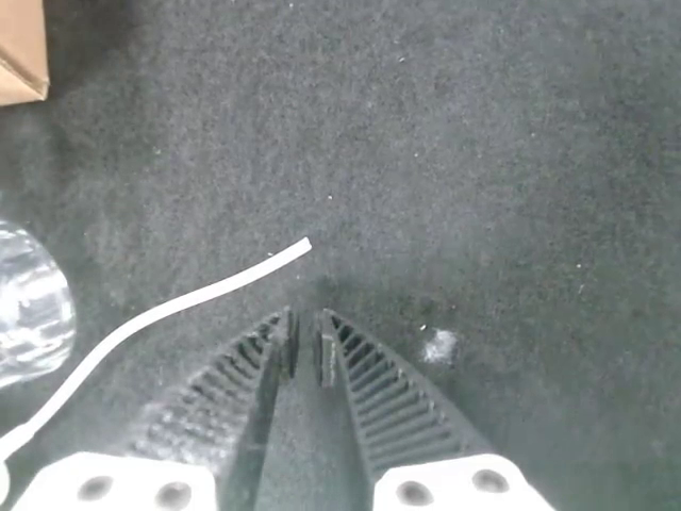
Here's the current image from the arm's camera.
Query: Pixel (x=652, y=248) is how far from the camera?
(a) 2 centimeters
(b) 7 centimeters
(c) 14 centimeters
(d) 4 centimeters
Result: (c) 14 centimeters
Query: Depth estimate for pixel (x=288, y=166), please.
(a) 24 centimeters
(b) 14 centimeters
Result: (b) 14 centimeters
Query: Find the distance between pixel (x=493, y=246) and the camera.
(a) 3 centimeters
(b) 8 centimeters
(c) 5 centimeters
(d) 14 centimeters
Result: (d) 14 centimeters
Query: What is the Euclidean distance between pixel (x=263, y=22) and pixel (x=601, y=79)?
(a) 7 centimeters
(b) 10 centimeters
Result: (b) 10 centimeters
Query: Using depth, how far is pixel (x=652, y=248) from pixel (x=550, y=157)? A rough figure will do.
Result: 4 centimeters.
Query: Could you estimate how far pixel (x=550, y=157) is from the camera?
(a) 66 centimeters
(b) 7 centimeters
(c) 31 centimeters
(d) 14 centimeters
Result: (d) 14 centimeters
Query: distance from pixel (x=288, y=166) to pixel (x=16, y=414)?
(a) 7 centimeters
(b) 11 centimeters
Result: (b) 11 centimeters
Query: camera to pixel (x=601, y=79) distance pls
(a) 30 centimeters
(b) 14 centimeters
Result: (b) 14 centimeters
